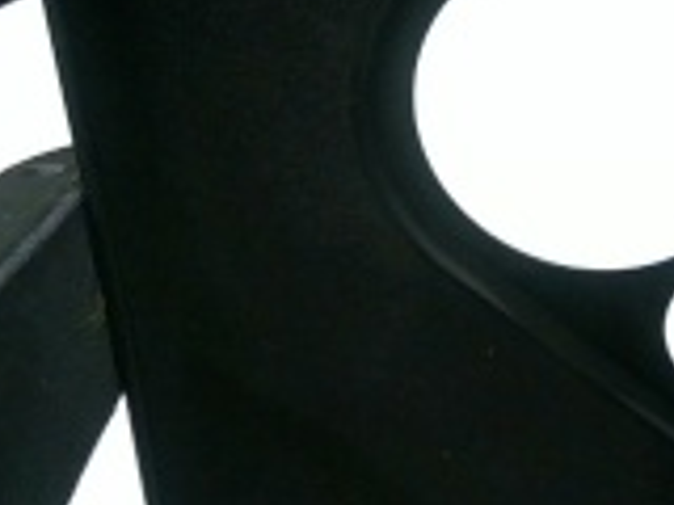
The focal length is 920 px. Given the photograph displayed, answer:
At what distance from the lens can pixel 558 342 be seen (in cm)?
7.2

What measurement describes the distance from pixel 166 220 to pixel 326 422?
0.022 metres

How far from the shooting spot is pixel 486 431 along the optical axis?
76 mm

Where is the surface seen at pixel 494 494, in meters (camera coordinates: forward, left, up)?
(0.079, -0.014, -0.021)

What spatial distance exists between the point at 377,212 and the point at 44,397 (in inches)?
1.35

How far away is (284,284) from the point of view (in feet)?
0.243

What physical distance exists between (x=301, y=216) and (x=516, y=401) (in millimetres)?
23

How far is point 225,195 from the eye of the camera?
2.85 inches

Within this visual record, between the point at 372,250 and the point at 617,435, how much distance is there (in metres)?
0.026

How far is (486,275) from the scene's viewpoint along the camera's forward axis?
2.83 inches

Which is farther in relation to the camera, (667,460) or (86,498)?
(86,498)

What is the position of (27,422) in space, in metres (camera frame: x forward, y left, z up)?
(0.080, 0.026, -0.014)

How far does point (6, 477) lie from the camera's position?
0.256ft

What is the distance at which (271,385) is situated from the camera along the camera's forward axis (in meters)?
0.078

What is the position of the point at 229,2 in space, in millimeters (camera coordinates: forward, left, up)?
(66, 8, 18)

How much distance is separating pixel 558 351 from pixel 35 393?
0.044 meters

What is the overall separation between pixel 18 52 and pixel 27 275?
1.345ft

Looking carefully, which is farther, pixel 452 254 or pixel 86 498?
pixel 86 498

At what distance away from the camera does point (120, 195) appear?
7.5 cm

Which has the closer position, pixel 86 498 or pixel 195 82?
pixel 195 82

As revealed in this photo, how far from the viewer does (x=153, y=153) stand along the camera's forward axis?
0.073 metres
